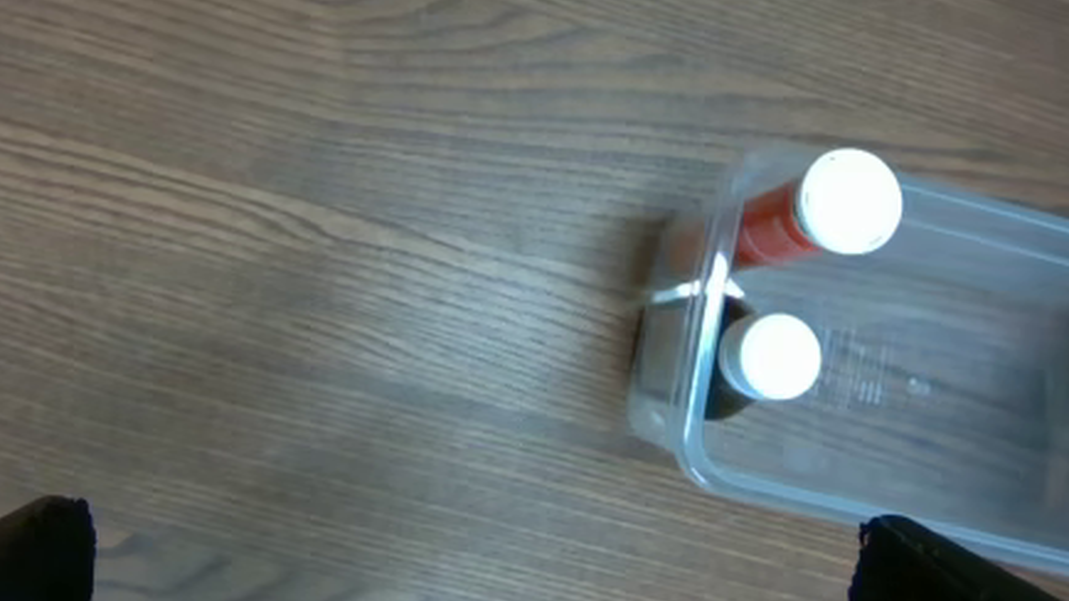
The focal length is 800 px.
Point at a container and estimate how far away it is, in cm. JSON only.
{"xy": [1028, 336], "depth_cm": 41.6}
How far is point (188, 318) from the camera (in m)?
0.360
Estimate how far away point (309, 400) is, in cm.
36.3
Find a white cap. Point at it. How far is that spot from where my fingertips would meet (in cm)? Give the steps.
Where the fingertips would meet: pixel (462, 546), depth ≈ 9.5 cm
White cap: pixel (848, 195), depth ≈ 25.7 cm
Ahead = object depth − fingertip depth = 25.7 − 9.5 = 16.2 cm
Right of the fingertips ≈ 12.3 cm
Down from the fingertips ≈ -5.5 cm
Distance = √(ahead² + right² + down²) = √(16.2² + 12.3² + (-5.5)²) = 21.1 cm
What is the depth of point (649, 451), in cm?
38.2
